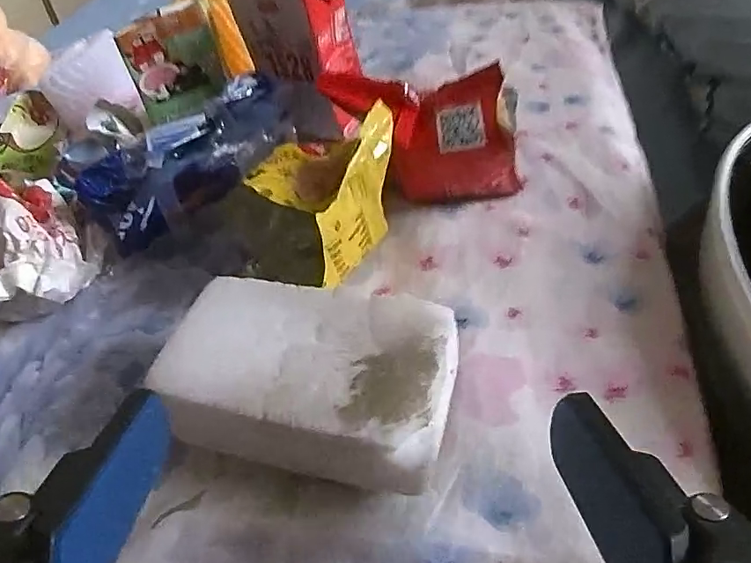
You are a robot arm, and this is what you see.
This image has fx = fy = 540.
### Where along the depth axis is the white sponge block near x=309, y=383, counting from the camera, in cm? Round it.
13 cm

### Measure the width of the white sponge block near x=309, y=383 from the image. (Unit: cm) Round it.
5 cm

